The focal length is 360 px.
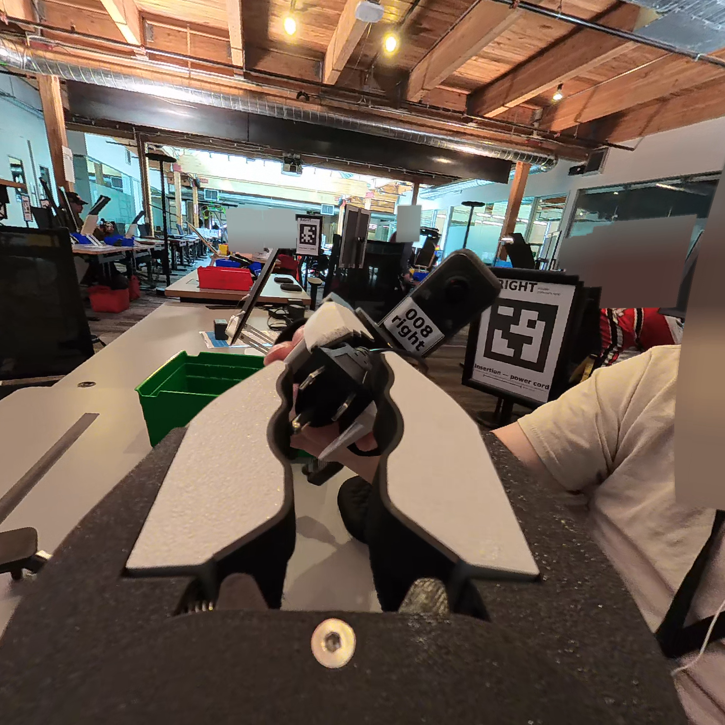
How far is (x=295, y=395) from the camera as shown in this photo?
0.442 feet

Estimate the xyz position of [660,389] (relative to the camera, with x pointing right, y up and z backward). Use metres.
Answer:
(0.318, -0.035, -0.419)

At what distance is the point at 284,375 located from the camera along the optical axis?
11.4 cm

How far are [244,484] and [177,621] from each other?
0.029 metres

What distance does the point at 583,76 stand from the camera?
526.3cm

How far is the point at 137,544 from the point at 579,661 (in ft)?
0.237

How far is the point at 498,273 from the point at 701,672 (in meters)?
0.742

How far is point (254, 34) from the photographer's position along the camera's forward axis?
4815mm

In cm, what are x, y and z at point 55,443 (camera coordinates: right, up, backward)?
(-47.0, -12.8, -51.0)

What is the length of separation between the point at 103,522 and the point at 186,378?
0.699m

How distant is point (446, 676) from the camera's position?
0.044 m

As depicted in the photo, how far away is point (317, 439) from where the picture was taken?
0.229m

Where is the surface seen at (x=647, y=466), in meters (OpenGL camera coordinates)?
(0.301, -0.117, -0.406)

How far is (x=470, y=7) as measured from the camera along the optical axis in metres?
4.207

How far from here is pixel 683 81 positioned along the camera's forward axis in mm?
4666

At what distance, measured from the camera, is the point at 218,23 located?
4646 mm

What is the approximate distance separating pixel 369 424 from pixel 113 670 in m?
0.124
